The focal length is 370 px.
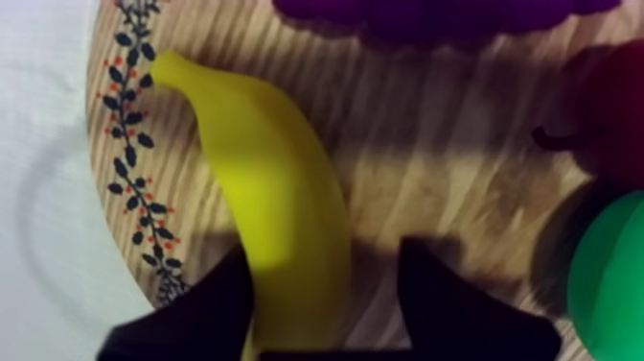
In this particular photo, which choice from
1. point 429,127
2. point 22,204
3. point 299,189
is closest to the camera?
point 299,189

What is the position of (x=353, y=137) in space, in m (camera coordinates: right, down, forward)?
(0.011, -0.016, 0.132)

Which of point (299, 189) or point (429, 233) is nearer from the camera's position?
point (299, 189)

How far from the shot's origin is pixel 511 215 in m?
0.134

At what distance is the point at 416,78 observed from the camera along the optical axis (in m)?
0.123

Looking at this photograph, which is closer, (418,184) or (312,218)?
(312,218)

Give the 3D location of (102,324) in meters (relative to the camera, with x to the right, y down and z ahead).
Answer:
(-0.128, 0.082, 0.178)

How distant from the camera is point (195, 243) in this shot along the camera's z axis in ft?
0.474

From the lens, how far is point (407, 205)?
0.138m

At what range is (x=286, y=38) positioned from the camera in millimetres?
123

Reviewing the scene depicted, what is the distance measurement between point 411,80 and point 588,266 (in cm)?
9.2

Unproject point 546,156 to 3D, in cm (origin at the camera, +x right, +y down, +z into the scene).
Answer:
(8.7, -1.0, 12.4)

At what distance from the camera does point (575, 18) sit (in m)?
0.105

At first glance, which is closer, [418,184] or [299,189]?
[299,189]

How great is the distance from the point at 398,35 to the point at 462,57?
0.079 feet

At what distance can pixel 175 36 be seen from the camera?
120 mm

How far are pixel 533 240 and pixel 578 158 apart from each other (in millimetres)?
39

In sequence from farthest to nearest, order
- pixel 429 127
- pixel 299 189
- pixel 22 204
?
pixel 22 204 → pixel 429 127 → pixel 299 189

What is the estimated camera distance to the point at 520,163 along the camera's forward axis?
127 mm

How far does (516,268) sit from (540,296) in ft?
0.075

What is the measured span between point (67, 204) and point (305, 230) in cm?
13.3

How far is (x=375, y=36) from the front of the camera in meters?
0.121

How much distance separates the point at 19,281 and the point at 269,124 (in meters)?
0.218
